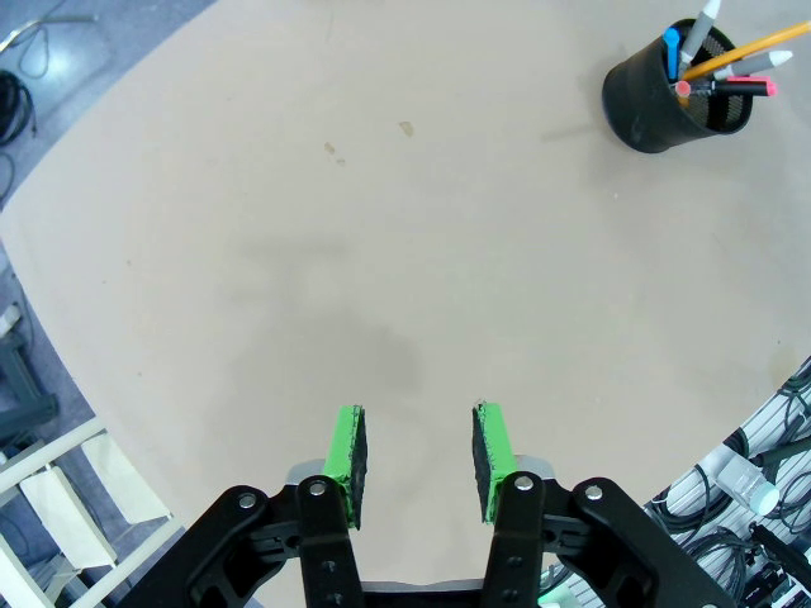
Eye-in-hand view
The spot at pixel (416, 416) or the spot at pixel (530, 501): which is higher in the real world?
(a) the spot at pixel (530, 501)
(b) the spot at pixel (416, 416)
(a) the spot at pixel (530, 501)
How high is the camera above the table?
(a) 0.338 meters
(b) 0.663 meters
(a) 0.338 meters
